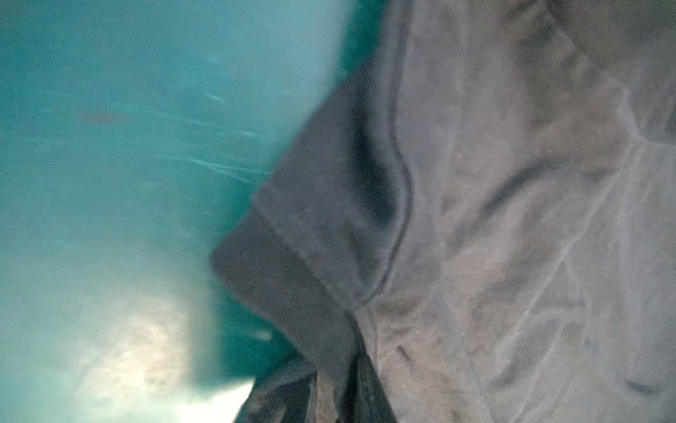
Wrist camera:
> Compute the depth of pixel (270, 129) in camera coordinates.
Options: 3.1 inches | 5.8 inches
3.1 inches
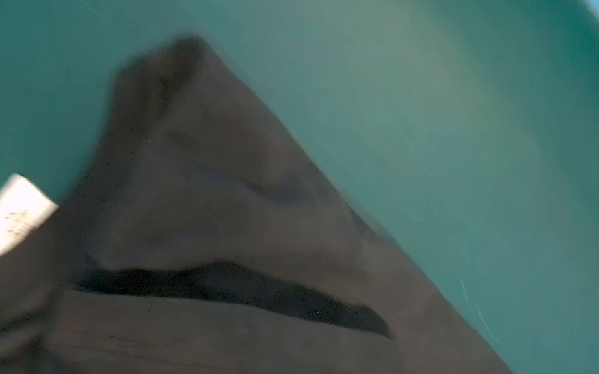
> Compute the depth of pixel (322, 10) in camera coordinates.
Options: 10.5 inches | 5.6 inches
10.5 inches
